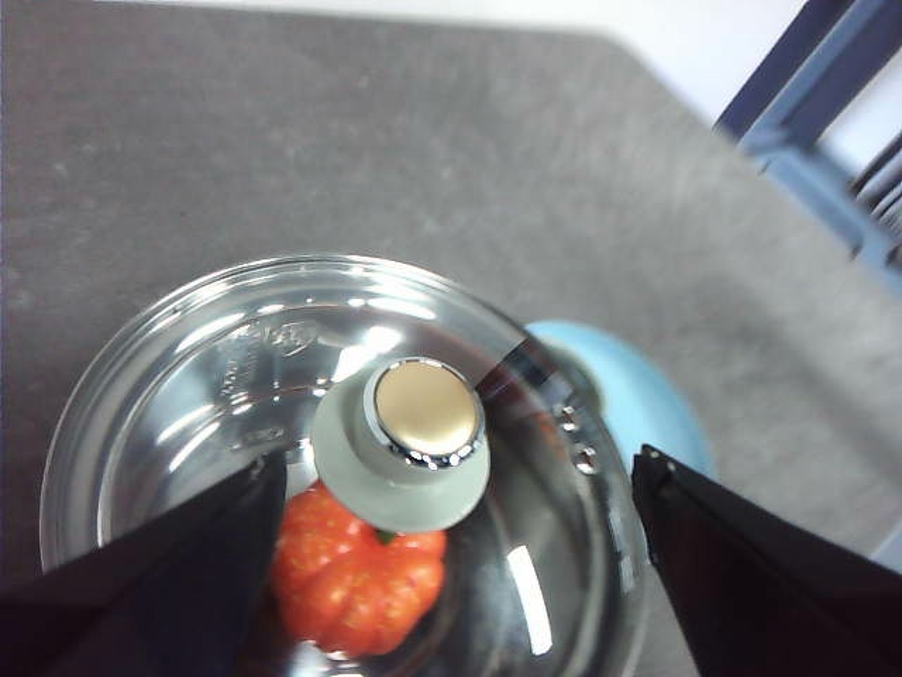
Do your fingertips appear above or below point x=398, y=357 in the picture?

The fingertips appear below point x=398, y=357 in the picture.

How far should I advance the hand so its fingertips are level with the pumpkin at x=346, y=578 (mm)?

Approximately 100 mm.

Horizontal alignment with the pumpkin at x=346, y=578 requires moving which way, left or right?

Left, judging by the image.

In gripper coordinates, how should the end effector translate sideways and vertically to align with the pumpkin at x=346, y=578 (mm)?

Move 48 mm to the left and 115 mm down.

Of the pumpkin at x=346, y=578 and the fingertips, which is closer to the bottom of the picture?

The pumpkin at x=346, y=578 is closer to the bottom edge than the fingertips.

